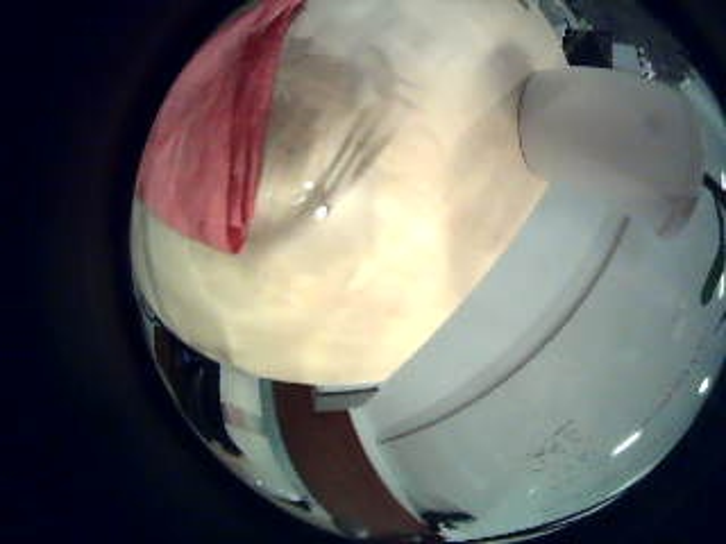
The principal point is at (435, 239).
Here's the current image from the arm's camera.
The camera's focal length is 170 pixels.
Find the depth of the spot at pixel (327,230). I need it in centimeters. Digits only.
13.1
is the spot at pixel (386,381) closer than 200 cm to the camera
Yep.
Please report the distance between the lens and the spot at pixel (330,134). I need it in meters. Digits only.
0.098
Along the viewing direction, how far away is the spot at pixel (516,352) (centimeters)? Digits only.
55.5
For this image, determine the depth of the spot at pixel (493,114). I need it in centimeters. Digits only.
15.0
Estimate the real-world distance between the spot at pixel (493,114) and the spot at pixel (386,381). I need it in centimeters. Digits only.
137.0
